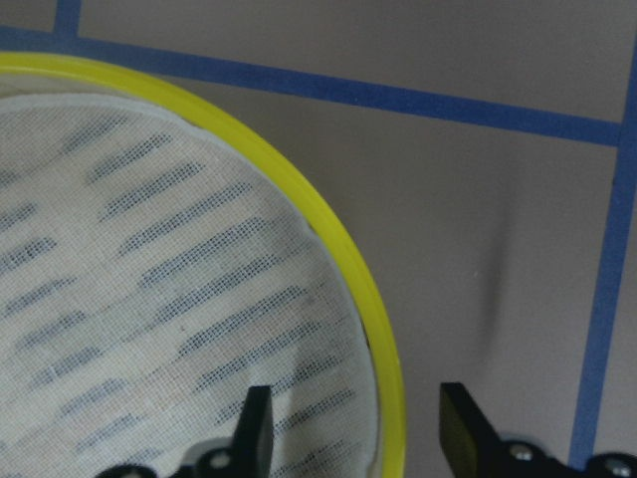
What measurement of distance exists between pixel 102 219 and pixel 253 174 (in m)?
0.057

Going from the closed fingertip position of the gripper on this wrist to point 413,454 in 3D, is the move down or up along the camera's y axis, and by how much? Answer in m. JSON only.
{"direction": "down", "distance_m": 0.030}

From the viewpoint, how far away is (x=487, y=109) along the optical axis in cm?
18.4

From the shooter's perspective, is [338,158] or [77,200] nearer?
[77,200]

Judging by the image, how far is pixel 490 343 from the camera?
0.187 m

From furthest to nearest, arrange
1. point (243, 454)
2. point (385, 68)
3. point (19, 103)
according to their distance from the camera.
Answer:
point (385, 68) → point (19, 103) → point (243, 454)

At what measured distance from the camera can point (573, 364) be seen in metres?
0.187

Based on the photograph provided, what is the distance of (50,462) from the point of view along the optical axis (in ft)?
0.540

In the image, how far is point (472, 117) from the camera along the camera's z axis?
184mm

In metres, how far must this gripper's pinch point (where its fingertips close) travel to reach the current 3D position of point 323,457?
0.027

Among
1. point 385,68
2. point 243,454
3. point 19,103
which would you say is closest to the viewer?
point 243,454

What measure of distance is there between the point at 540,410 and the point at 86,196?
7.69 inches

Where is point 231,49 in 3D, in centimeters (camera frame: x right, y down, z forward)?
(-3.7, -7.5, 18.4)

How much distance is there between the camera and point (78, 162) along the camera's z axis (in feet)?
0.532

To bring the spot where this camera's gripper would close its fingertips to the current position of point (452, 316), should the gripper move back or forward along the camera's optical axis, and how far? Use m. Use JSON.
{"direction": "forward", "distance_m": 0.027}

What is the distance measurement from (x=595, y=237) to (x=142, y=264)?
177mm

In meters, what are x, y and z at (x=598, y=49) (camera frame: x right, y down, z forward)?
(0.110, -0.075, 0.183)

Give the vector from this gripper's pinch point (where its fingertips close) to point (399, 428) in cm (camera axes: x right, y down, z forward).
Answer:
(1.2, -0.2, -2.1)

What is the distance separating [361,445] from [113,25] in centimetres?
19.0

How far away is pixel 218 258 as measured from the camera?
16.6 cm

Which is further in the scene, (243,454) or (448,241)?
(448,241)

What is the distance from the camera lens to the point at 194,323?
0.548 ft

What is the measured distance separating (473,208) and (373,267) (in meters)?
0.047

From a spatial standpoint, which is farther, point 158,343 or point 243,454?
point 158,343

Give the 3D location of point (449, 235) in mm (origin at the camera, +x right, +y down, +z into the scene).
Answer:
(50, 0, 186)

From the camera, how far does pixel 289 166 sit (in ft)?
0.447

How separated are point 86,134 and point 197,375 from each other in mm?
93
